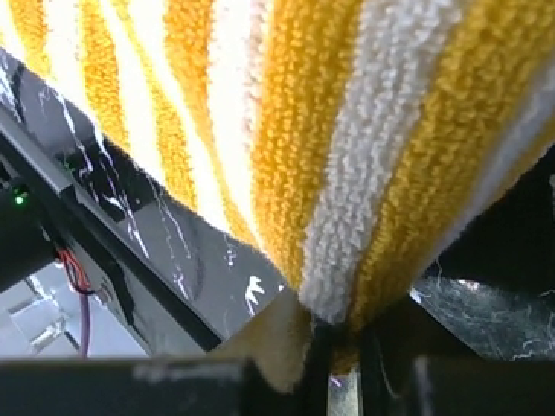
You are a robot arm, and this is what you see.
Depth estimate for point 16,118, please.
Depth: 421 mm.

Depth of point 177,325 from the viewer?
Roughly 353 mm from the viewpoint.

Distance of point 473,52 relative to point 177,325?
About 311 mm, straight-line.

Check whether the distance from the camera to point 473,52 exceeds 130 mm.
Nope

From this vantage point, how far off is point 346,332?
It's about 104 mm away.

